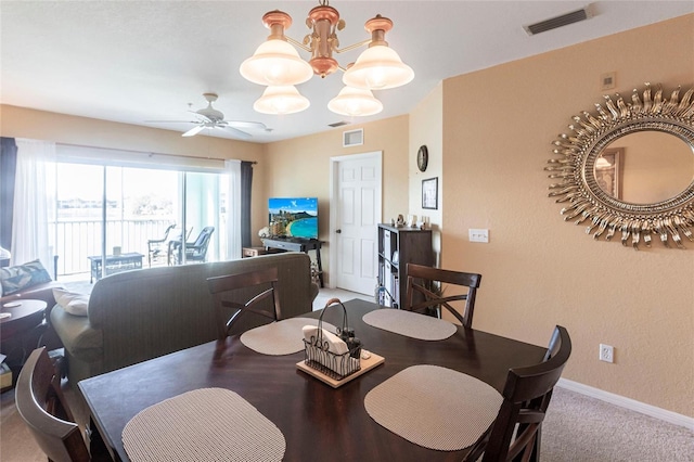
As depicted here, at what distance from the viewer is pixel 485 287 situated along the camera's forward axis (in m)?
2.91

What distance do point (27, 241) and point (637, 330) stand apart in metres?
6.33

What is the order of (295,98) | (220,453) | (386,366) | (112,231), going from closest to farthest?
(220,453) → (386,366) → (295,98) → (112,231)

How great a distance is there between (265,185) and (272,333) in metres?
5.43

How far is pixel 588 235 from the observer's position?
243 cm

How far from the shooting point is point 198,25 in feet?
7.41

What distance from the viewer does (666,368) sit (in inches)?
85.4

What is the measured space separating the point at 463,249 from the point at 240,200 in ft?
14.6

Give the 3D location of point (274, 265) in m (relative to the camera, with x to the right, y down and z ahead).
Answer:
(-0.61, 0.29, 2.81)

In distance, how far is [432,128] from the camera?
3.45 m

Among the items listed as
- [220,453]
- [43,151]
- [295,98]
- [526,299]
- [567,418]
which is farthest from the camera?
[43,151]

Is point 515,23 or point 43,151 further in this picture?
point 43,151

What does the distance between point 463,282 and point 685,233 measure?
59.9 inches

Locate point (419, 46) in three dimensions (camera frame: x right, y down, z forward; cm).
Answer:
(54, -139, 249)

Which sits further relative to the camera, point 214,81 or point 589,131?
point 214,81

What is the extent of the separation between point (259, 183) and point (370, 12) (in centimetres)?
489

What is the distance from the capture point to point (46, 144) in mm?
4309

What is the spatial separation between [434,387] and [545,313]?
2.02 m

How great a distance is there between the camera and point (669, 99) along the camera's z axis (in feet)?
6.78

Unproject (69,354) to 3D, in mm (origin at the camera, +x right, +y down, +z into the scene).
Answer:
(-1904, 846, 2277)

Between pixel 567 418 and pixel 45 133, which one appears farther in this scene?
pixel 45 133

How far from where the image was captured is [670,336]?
216 cm

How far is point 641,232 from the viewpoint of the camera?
2.21 meters
